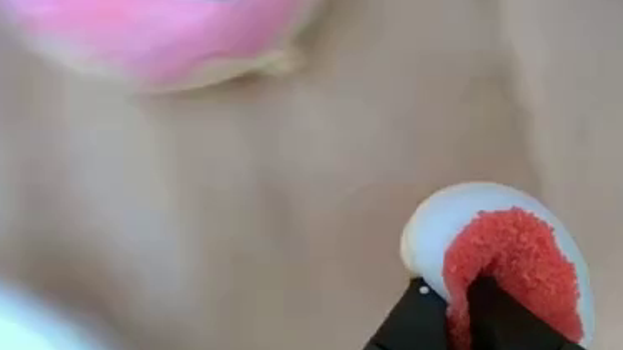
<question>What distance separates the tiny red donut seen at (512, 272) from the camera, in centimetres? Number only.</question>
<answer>9.6</answer>
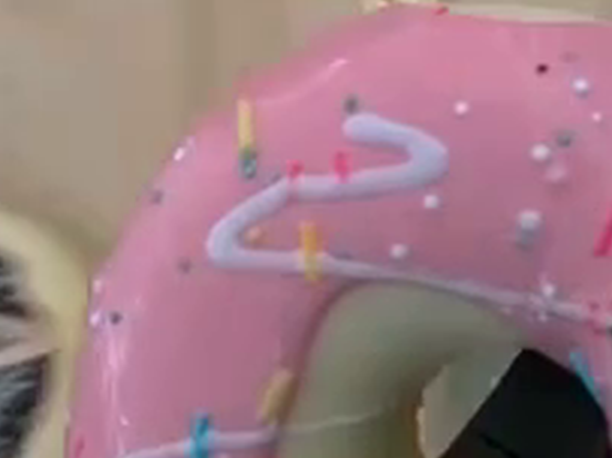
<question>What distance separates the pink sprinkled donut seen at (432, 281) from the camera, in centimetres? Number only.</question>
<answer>8.5</answer>
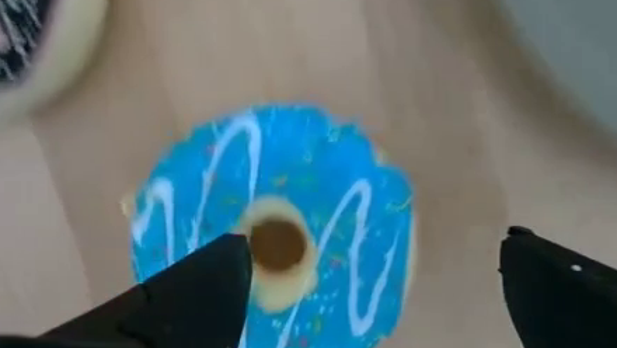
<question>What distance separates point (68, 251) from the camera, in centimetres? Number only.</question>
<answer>16.2</answer>
